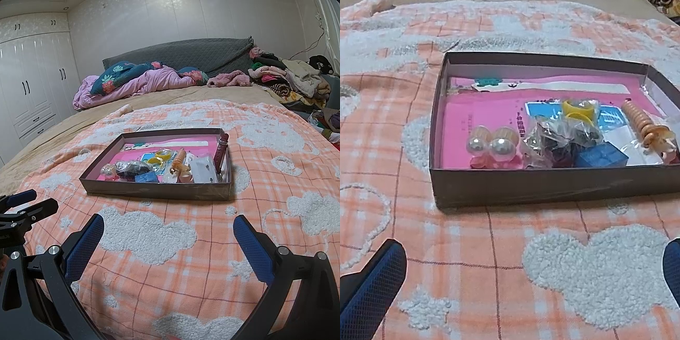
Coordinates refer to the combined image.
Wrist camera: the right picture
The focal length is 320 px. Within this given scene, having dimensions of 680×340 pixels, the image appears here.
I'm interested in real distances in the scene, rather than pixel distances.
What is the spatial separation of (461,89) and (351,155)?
0.545ft

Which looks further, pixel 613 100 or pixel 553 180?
pixel 613 100

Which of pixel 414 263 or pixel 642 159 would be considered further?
pixel 642 159

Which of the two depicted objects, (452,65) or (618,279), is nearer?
(618,279)

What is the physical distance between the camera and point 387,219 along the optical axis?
233 mm

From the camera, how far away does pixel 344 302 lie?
0.07 meters

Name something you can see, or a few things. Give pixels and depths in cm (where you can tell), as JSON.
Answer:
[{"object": "peach plaid blanket", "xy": [481, 323], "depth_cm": 18.8}, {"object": "shallow dark tray", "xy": [584, 184], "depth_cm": 25.2}, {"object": "orange spiral band", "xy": [641, 122]}, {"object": "small blue box", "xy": [596, 155], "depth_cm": 27.4}]

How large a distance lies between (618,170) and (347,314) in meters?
0.22

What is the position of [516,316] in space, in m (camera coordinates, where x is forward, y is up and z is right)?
(0.193, -0.096, 0.003)

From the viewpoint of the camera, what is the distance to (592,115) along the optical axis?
1.144 ft

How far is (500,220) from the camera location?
24.7 centimetres

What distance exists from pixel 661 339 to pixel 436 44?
1.637 ft

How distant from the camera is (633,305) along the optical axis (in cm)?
20.1

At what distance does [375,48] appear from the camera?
477mm

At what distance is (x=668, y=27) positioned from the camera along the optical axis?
0.74m

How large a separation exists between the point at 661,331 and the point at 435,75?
0.39 metres

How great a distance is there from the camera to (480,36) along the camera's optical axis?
53.2 centimetres

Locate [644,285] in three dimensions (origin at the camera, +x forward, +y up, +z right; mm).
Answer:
(213, -89, 100)
